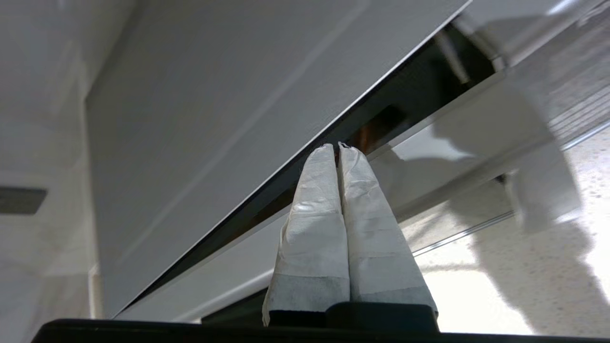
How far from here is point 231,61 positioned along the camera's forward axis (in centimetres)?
21.1

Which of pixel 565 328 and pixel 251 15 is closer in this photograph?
pixel 251 15

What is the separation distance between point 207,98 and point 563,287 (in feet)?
1.229

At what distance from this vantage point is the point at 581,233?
29.5 cm

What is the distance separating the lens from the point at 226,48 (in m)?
0.217

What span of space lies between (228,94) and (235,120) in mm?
23

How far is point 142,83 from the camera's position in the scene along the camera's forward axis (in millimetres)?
307

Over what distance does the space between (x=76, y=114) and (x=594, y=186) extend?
2.168 feet

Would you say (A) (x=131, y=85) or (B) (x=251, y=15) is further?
(A) (x=131, y=85)

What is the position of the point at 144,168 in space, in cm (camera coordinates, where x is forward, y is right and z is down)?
(27.9, -14.6, -0.3)

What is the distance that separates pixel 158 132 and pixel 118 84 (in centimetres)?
13.9

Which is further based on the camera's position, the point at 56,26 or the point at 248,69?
the point at 56,26

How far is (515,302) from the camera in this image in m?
0.322

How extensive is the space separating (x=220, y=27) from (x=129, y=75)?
171mm

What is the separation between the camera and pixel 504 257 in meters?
0.330

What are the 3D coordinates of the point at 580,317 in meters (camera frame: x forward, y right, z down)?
(0.291, 0.263, 0.138)

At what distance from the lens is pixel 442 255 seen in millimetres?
380

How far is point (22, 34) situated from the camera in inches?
14.14

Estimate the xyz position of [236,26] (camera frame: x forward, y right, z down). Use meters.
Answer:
(0.210, -0.047, -0.100)

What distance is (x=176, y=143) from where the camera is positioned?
0.817 feet

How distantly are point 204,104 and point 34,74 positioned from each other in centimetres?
33.6
